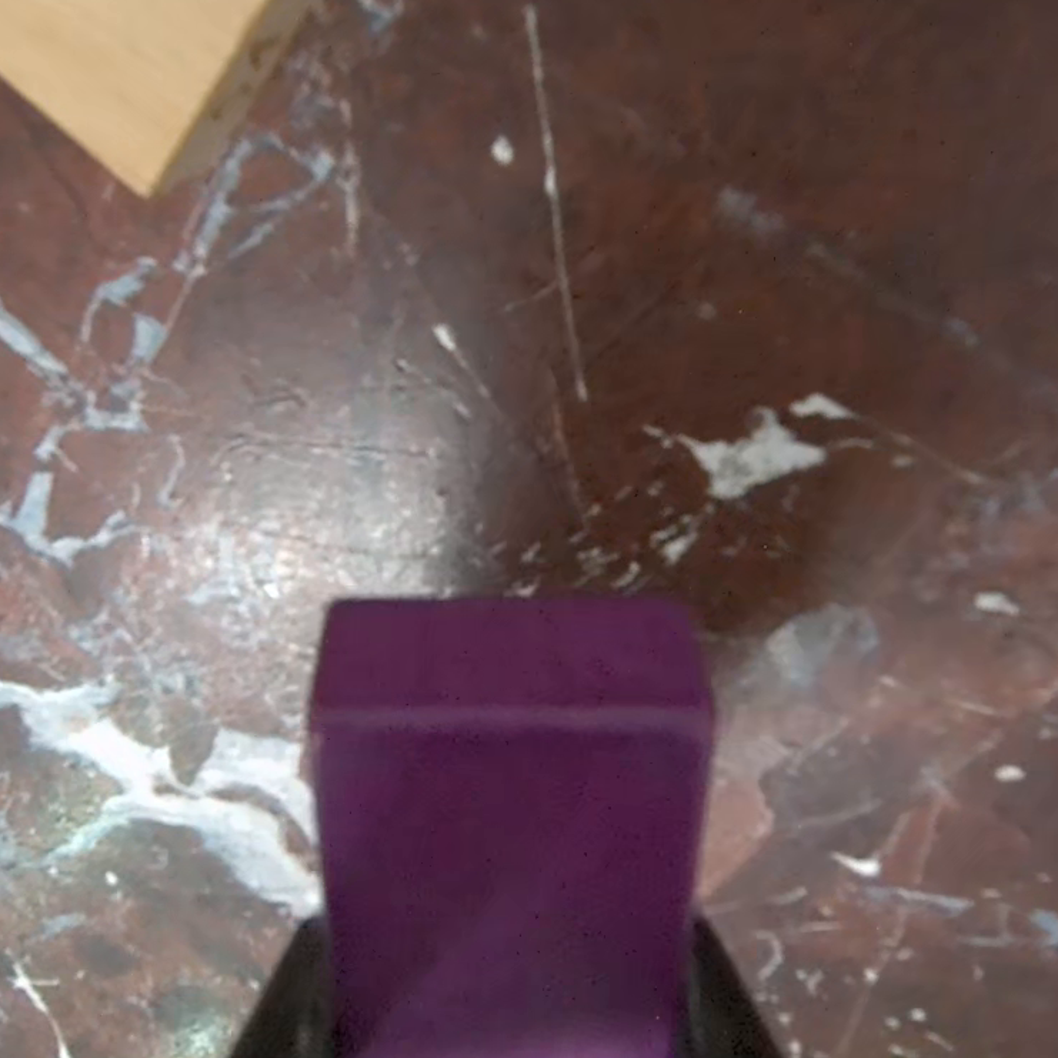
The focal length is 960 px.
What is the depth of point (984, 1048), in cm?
12.8
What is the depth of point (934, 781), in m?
0.111
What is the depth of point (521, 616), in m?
0.073
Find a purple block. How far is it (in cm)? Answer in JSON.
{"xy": [504, 720], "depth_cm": 6.6}
